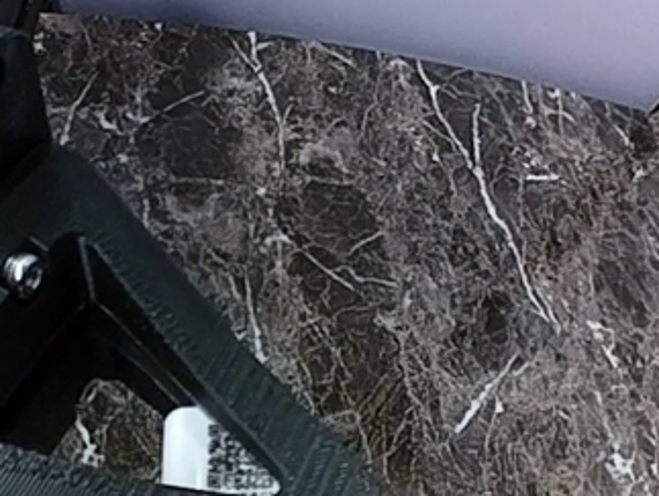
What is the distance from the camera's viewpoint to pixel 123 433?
38.6 cm

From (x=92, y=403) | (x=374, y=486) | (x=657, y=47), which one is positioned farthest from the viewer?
(x=657, y=47)

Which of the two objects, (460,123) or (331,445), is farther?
(460,123)

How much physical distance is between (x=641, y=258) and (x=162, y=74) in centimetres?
45.2

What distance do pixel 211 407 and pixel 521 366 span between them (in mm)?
434

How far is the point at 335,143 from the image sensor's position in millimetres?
562

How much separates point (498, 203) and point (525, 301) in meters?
0.094

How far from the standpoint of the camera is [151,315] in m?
0.099

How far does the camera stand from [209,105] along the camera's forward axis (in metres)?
0.548

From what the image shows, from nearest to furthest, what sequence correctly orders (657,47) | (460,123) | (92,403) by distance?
(92,403), (460,123), (657,47)

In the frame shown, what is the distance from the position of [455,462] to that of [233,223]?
0.735 feet

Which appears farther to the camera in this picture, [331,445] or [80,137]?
[80,137]

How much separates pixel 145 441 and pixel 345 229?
0.216 meters

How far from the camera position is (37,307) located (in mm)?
99

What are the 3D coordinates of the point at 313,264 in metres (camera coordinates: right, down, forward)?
(-0.012, 0.011, 0.490)

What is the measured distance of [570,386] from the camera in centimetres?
50.0

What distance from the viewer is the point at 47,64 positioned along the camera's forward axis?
52.6 cm

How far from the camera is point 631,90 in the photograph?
2.618 feet

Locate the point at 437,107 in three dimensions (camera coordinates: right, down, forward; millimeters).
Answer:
(100, -128, 627)

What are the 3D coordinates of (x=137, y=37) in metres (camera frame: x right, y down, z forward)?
(-0.161, -0.184, 0.570)

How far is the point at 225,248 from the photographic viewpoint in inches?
18.79

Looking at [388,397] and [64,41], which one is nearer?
[388,397]
